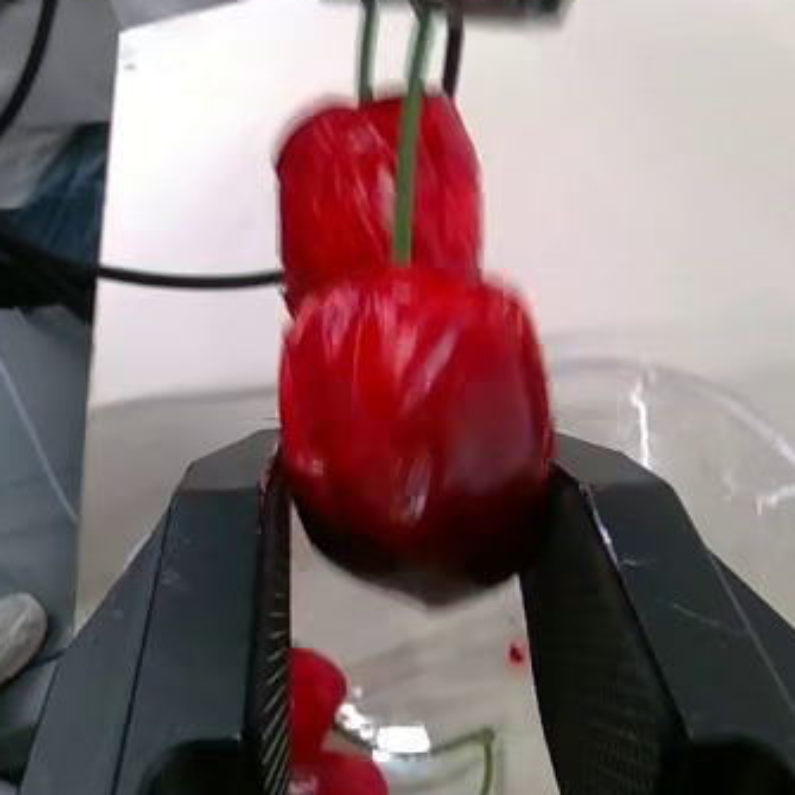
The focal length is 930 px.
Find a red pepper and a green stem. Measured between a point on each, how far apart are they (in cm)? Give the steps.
Red pepper: pixel (416, 395), depth ≈ 7.6 cm
Green stem: pixel (425, 20), depth ≈ 9.0 cm
Gap across the image ≈ 3.6 cm
Depth gap = 9.0 − 7.6 = 1.4 cm
Straight-line distance = √(gap across the image² + depth gap²) = √(3.6² + 1.4²) = 3.9 cm
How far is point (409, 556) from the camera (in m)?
0.08
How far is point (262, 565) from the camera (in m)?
0.07
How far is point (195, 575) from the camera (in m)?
0.07
